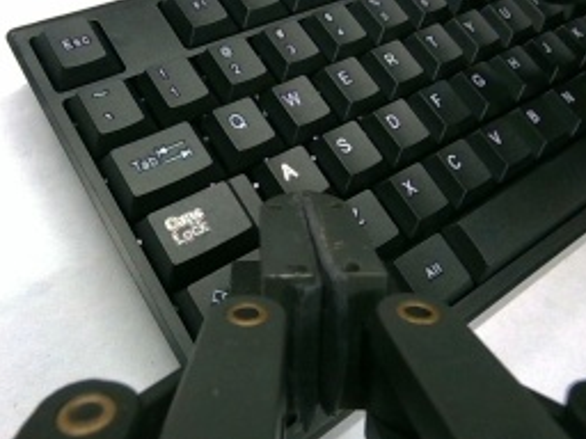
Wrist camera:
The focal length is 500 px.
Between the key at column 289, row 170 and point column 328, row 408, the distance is 7 centimeters.
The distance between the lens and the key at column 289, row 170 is 13 centimeters.
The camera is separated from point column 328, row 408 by 8 centimeters.
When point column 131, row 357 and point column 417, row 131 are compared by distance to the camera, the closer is point column 131, row 357.
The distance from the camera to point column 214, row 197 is 12 centimeters.
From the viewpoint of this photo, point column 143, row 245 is 12 centimeters away.
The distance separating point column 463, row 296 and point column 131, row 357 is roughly 9 centimeters.
